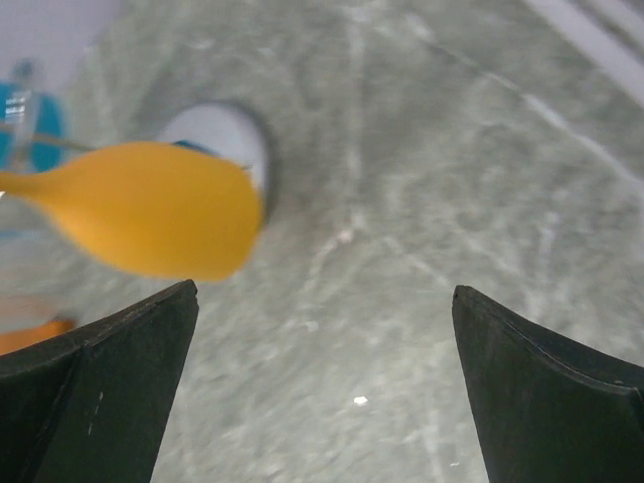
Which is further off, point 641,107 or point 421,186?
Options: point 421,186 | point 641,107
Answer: point 421,186
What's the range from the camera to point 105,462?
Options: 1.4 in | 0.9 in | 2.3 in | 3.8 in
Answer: 3.8 in
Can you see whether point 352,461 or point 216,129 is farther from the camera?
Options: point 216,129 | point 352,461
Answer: point 216,129
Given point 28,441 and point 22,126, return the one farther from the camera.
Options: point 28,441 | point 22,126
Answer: point 22,126
